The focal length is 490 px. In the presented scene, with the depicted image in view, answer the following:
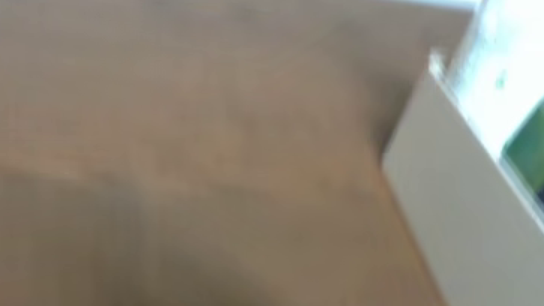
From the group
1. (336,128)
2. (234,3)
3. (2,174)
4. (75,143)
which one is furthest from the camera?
(234,3)

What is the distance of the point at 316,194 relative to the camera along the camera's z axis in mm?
330

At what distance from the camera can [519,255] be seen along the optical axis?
0.735 feet

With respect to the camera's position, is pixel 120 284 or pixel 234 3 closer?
pixel 120 284

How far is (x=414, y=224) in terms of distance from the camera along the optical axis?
31.7 centimetres

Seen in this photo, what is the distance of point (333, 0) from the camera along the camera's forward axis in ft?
1.850

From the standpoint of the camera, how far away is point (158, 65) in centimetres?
40.9

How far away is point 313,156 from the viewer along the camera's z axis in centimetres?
35.8

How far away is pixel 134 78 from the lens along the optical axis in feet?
1.276

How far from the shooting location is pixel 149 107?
14.44 inches

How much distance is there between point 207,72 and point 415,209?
206 mm

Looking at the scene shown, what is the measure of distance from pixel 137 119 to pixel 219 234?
118mm

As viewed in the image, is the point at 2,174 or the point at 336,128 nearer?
the point at 2,174

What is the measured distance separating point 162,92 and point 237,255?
6.35 inches

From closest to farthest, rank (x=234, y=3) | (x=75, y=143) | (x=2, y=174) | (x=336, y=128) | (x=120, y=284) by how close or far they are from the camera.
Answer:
(x=120, y=284), (x=2, y=174), (x=75, y=143), (x=336, y=128), (x=234, y=3)

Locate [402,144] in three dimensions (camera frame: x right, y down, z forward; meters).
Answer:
(0.088, -0.005, 0.330)

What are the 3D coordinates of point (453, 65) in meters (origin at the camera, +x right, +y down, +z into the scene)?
(0.108, -0.052, 0.294)

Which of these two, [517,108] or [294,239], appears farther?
[294,239]

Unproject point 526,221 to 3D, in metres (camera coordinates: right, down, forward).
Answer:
(0.116, 0.031, 0.220)

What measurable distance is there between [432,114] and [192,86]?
19.2 centimetres

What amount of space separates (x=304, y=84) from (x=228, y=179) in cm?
14.0

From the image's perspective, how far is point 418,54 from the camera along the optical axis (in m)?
0.506

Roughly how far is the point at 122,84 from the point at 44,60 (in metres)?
0.066
